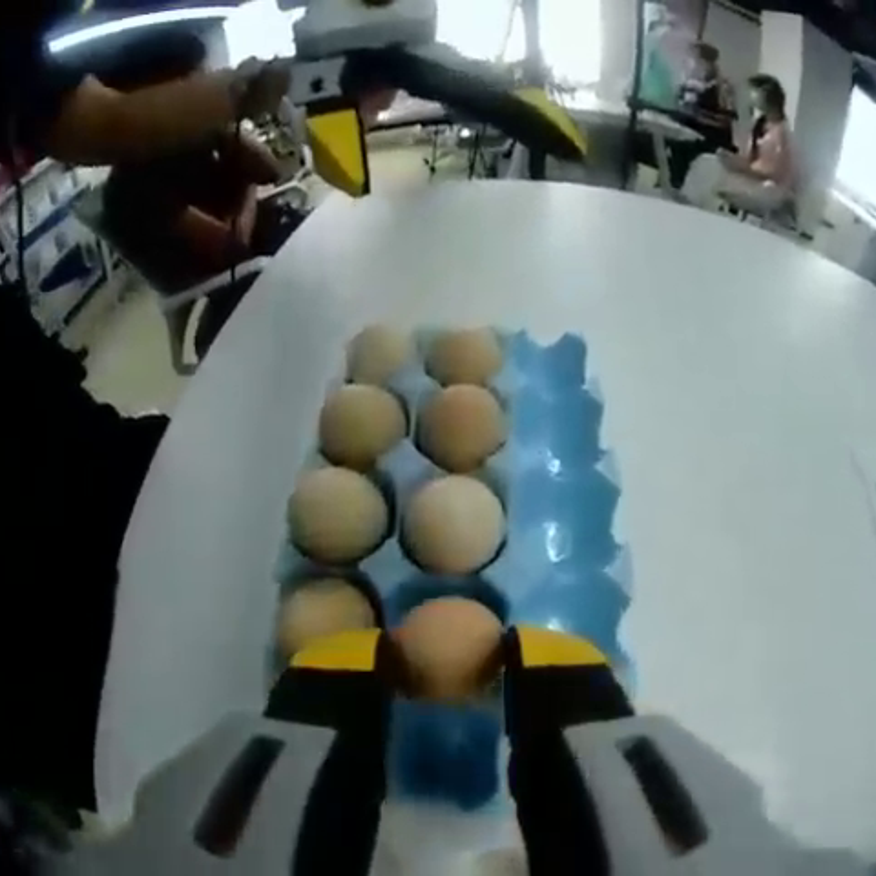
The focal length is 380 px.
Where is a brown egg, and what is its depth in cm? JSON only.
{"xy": [449, 639], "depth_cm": 9.9}
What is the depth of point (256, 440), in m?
0.224
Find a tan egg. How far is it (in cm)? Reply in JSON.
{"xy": [462, 427], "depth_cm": 15.9}
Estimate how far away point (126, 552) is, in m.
0.186
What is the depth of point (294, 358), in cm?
26.3
